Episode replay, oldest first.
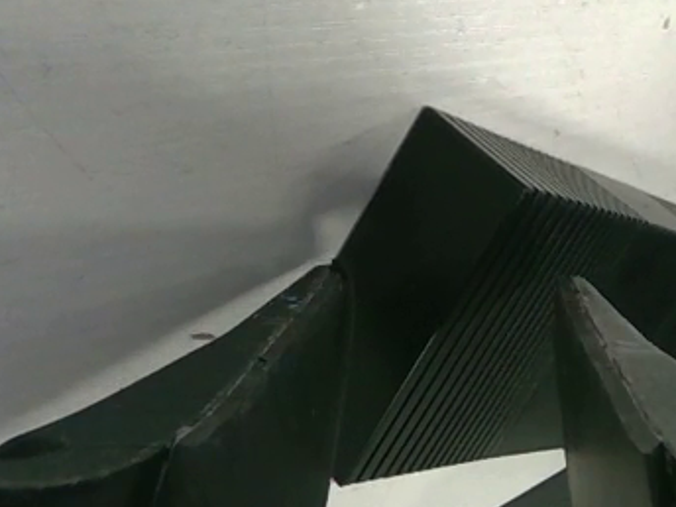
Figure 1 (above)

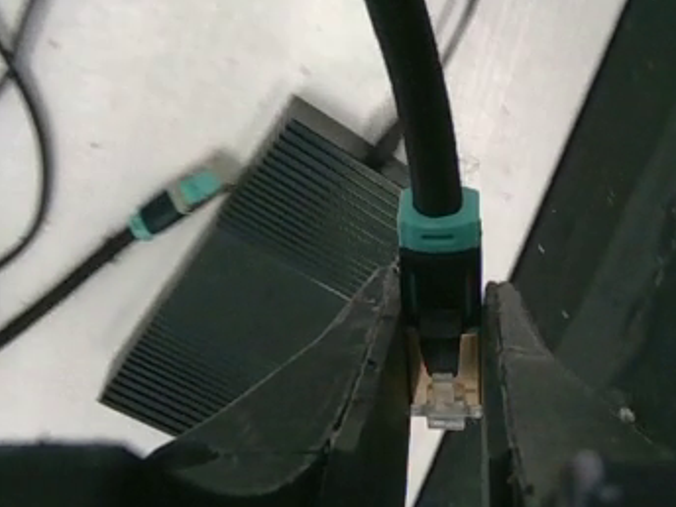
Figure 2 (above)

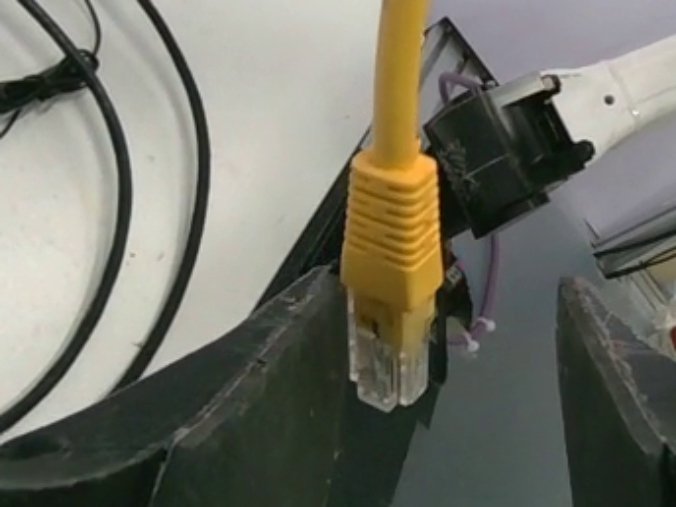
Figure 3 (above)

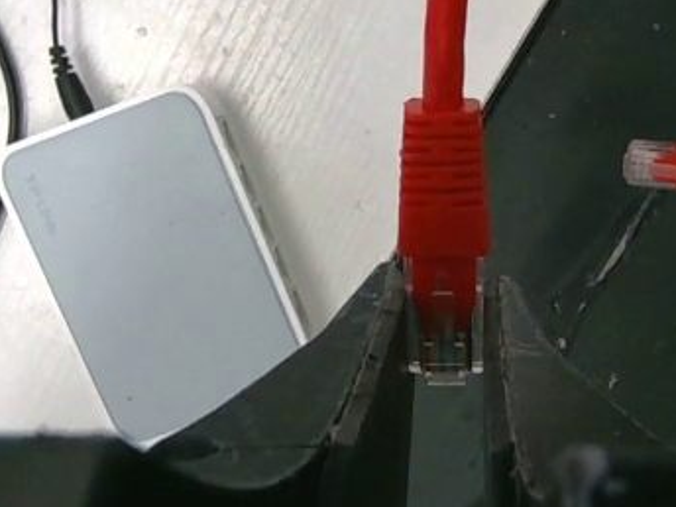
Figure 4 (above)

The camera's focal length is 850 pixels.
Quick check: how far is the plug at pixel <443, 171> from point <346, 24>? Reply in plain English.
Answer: Somewhere around 16.9 centimeters.
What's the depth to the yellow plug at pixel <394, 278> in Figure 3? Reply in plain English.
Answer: Maybe 12.7 centimeters.
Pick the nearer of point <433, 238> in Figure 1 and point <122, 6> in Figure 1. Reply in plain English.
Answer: I'd say point <122, 6> in Figure 1.
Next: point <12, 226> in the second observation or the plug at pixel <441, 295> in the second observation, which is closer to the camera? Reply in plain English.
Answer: The plug at pixel <441, 295> in the second observation is closer to the camera.
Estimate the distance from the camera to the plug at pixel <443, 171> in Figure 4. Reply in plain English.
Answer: 12.0 centimeters or so.
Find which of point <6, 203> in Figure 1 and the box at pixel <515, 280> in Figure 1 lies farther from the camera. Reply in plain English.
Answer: It would be the box at pixel <515, 280> in Figure 1.
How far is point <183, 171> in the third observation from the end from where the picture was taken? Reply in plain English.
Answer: That's 34.2 centimeters.
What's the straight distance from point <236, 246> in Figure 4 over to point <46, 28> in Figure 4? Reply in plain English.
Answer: Straight line: 9.5 centimeters.
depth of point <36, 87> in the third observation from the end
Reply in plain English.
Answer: I'd estimate 32.8 centimeters.
